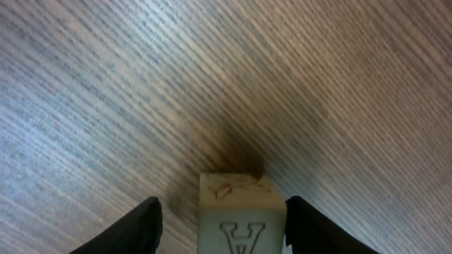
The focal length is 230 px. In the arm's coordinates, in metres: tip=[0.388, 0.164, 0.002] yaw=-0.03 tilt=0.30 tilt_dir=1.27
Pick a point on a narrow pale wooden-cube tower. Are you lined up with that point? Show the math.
Narrow pale wooden-cube tower: at (242, 204)
Spot straight below the gripper: (224, 208)
Gap right in the picture ≈ 0.006 m
Gap up in the picture ≈ 0.010 m
Picture right, in the arm's axes = (cos(yaw), sin(yaw)) = (cos(-0.03), sin(-0.03)) = (1.000, -0.030)
Picture up, in the arm's axes = (-sin(yaw), cos(yaw)) = (0.030, 1.000)
Move = gap right · picture right + gap up · picture up = 0.006 · (1.000, -0.030) + 0.010 · (0.030, 1.000) = (0.006, 0.010) m
Goal = tip + move = (0.388, 0.164) + (0.006, 0.010) = (0.394, 0.174) m
Distance to move = √(0.006² + 0.010²) = 0.012 m
Lined up (within 0.02 m)? 0.012 < 0.02, so yes
